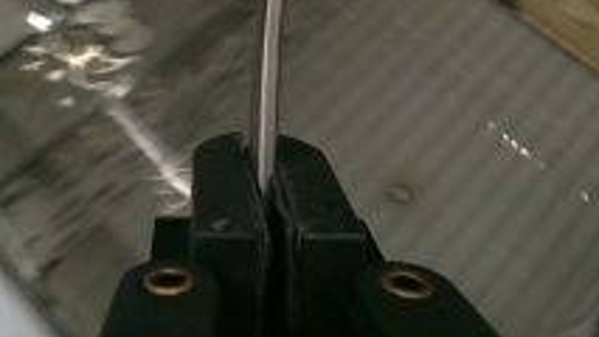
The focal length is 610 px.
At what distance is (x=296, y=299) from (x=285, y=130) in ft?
0.597

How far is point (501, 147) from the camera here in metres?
0.274

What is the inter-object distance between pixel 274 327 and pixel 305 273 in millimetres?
11

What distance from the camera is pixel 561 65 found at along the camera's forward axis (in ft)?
0.972

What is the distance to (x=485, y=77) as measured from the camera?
0.286m

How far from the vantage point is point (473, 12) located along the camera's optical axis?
0.300m

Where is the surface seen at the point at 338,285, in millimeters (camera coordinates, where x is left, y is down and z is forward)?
(-4, 14, 78)

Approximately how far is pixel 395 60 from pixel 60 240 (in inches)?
6.41

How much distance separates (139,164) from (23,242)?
5.3cm

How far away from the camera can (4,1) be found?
0.828ft

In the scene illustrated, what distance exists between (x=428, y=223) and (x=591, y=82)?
10.7cm

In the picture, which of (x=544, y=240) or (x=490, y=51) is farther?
(x=490, y=51)

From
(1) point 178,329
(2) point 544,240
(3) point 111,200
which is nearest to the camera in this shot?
(1) point 178,329

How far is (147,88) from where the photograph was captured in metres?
0.249

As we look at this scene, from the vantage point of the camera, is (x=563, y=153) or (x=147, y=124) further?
(x=563, y=153)

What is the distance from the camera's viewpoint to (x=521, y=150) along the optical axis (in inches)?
10.81

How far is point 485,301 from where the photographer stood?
0.806 feet

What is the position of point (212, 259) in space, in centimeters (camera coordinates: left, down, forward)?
(1.1, 1.1, 7.7)

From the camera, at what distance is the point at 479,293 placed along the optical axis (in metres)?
0.246

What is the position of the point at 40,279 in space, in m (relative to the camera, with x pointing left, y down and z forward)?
(0.094, 0.041, 0.212)

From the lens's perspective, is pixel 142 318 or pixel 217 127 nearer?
pixel 142 318

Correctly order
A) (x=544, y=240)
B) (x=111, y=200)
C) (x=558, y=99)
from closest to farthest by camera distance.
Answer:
(x=111, y=200), (x=544, y=240), (x=558, y=99)

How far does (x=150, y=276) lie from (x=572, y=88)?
10.41 inches
